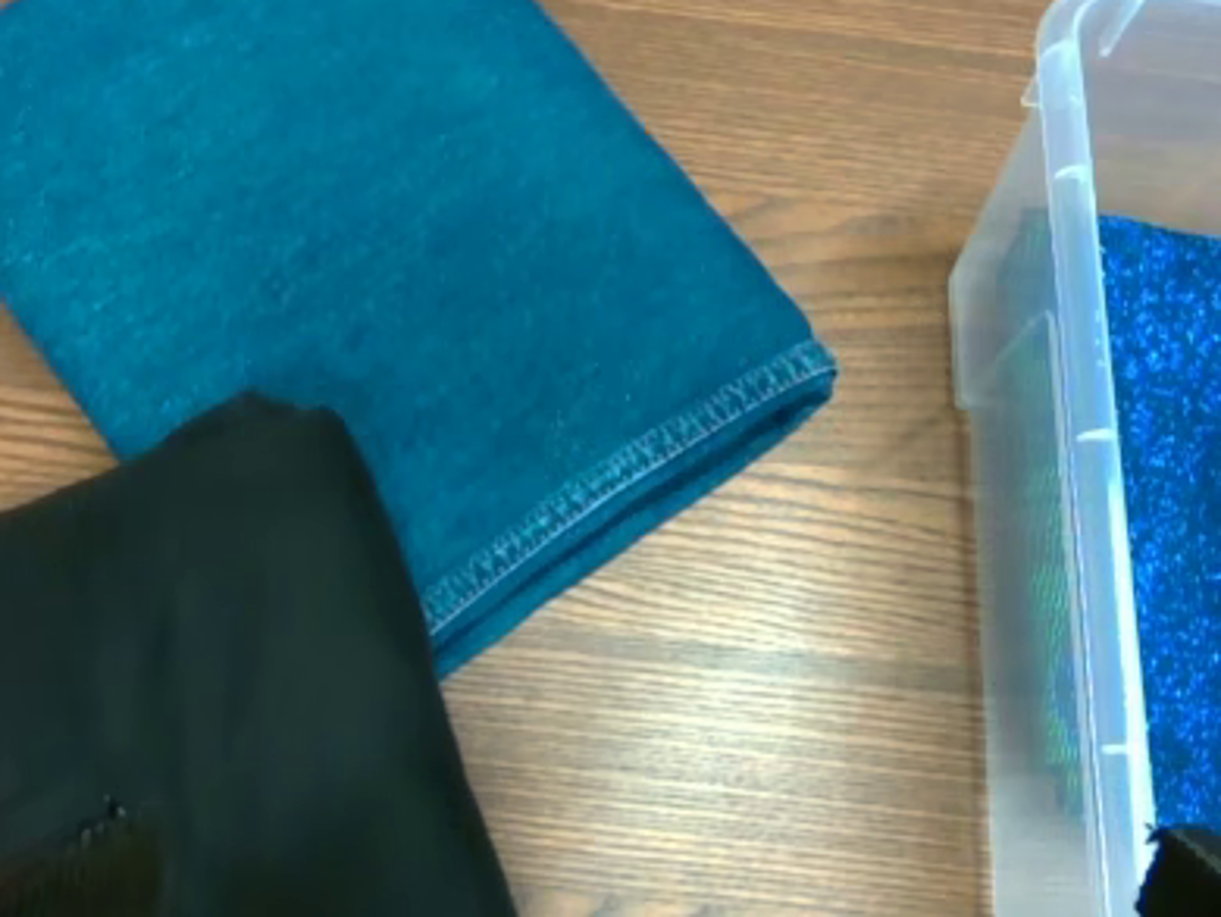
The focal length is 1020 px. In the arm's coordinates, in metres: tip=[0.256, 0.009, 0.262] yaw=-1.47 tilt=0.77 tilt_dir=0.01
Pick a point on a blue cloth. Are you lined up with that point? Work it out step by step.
Blue cloth: at (302, 186)
Going straight down, the gripper lands at: (577, 831)
Error right in the picture ≈ -0.105 m
Error up in the picture ≈ 0.218 m
Picture right, in the arm's axes = (cos(yaw), sin(yaw)) = (cos(-1.47), sin(-1.47)) = (0.101, -0.995)
Picture up, in the arm's axes = (-sin(yaw), cos(yaw)) = (0.995, 0.101)
Move = error right · picture right + error up · picture up = -0.105 · (0.101, -0.995) + 0.218 · (0.995, 0.101) = (0.206, 0.126) m
New position = tip + move = (0.256, 0.009) + (0.206, 0.126) = (0.462, 0.135) m
Distance to move = √(0.206² + 0.126²) = 0.241 m
Lined up (within 0.02 m)? 0.241 ≥ 0.02, so no
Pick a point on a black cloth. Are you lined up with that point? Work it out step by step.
Black cloth: at (195, 640)
Going straight down, the gripper lands at: (577, 831)
Error right in the picture ≈ -0.112 m
Error up in the picture ≈ 0.053 m
Picture right, in the arm's axes = (cos(yaw), sin(yaw)) = (cos(-1.47), sin(-1.47)) = (0.101, -0.995)
Picture up, in the arm's axes = (-sin(yaw), cos(yaw)) = (0.995, 0.101)
Move = error right · picture right + error up · picture up = -0.112 · (0.101, -0.995) + 0.053 · (0.995, 0.101) = (0.041, 0.117) m
New position = tip + move = (0.256, 0.009) + (0.041, 0.117) = (0.297, 0.126) m
Distance to move = √(0.041² + 0.117²) = 0.124 m
Lined up (within 0.02 m)? 0.124 ≥ 0.02, so no
